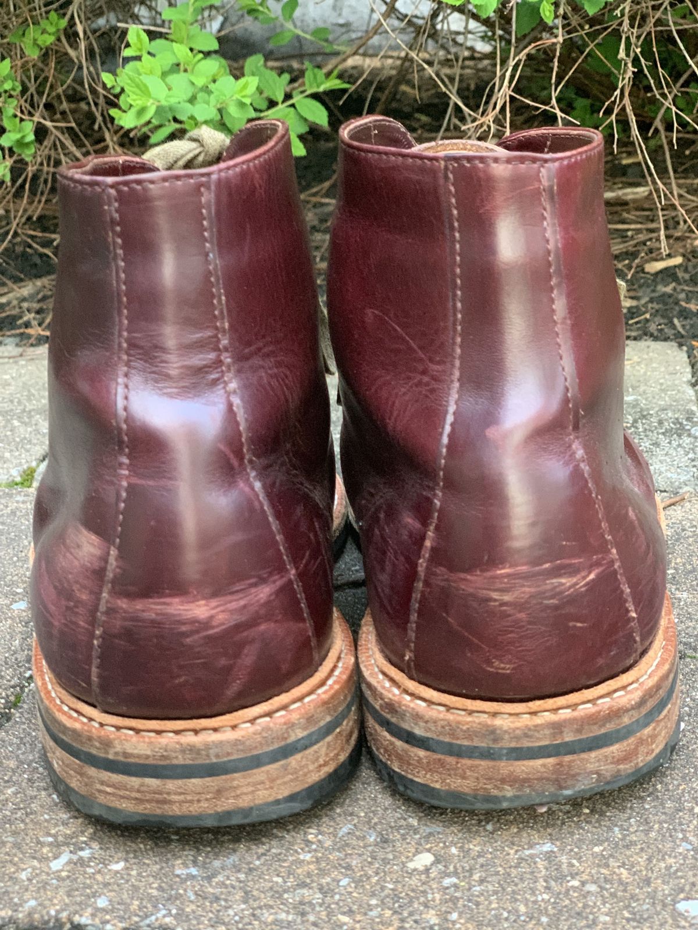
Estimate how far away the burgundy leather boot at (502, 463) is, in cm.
27.1
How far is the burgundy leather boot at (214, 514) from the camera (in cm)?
27.1
